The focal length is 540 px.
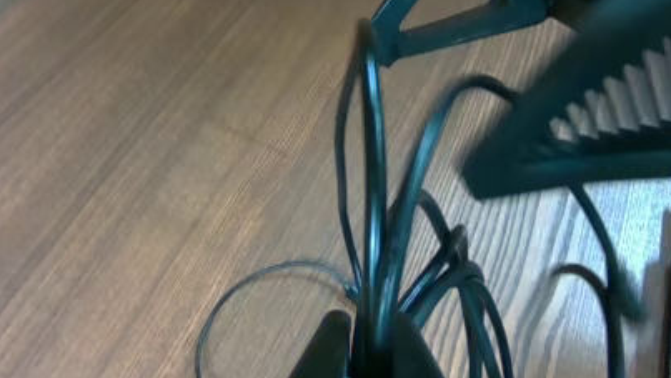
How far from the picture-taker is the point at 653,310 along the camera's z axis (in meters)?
0.440

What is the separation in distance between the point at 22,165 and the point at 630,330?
555 millimetres

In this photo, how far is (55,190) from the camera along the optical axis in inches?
19.86

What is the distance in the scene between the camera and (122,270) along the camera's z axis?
467 mm

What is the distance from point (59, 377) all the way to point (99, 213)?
0.135 m

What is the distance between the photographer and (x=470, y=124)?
0.531 metres

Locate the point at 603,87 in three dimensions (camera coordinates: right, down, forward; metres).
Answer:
(0.060, -0.023, 0.116)

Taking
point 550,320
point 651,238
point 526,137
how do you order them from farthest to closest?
1. point 651,238
2. point 550,320
3. point 526,137

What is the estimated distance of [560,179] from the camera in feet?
0.419

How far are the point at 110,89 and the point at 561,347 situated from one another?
487 mm

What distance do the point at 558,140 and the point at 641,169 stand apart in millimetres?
21

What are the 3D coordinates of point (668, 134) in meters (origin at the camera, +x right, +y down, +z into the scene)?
(0.079, -0.013, 0.121)

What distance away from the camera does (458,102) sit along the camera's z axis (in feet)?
1.786

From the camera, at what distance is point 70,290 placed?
461 millimetres

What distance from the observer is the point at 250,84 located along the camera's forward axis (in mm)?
558

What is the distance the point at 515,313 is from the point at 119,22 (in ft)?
1.671

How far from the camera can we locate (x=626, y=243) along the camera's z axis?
18.41 inches

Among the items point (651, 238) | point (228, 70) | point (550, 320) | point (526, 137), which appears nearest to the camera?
point (526, 137)

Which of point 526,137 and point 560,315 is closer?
point 526,137

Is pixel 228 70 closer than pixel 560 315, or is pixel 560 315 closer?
pixel 560 315

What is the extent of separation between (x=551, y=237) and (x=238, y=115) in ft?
1.044

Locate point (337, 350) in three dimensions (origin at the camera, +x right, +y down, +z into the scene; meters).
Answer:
(0.000, 0.023, 0.078)

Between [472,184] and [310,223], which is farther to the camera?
[310,223]
